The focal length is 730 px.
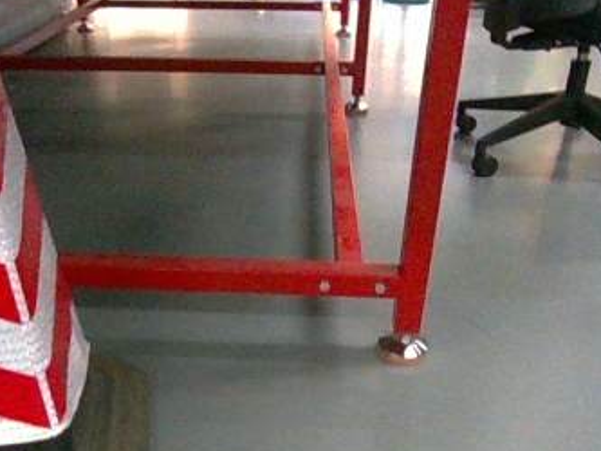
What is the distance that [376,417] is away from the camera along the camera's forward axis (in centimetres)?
98.7

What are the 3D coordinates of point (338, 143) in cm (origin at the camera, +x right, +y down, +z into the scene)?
(7.9, -17.3, 160.0)

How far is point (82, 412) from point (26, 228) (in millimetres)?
244

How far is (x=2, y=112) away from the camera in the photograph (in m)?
0.75

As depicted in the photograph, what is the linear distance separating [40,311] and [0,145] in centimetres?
17.9

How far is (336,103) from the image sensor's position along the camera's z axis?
1885mm

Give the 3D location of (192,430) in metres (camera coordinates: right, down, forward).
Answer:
(-0.146, 0.276, 0.945)

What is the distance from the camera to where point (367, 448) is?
36.53 inches

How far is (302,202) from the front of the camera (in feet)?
5.47

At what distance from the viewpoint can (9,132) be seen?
0.76 m

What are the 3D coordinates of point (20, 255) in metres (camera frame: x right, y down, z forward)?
(-0.288, 0.031, 0.731)

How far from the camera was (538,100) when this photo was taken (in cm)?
201.8

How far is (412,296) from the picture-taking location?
107.5 centimetres

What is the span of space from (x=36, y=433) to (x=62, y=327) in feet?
0.43

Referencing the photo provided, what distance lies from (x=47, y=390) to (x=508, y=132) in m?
1.42

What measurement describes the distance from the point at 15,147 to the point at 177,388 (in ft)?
1.41

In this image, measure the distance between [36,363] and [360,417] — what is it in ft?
1.48

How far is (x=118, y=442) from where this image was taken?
873 millimetres
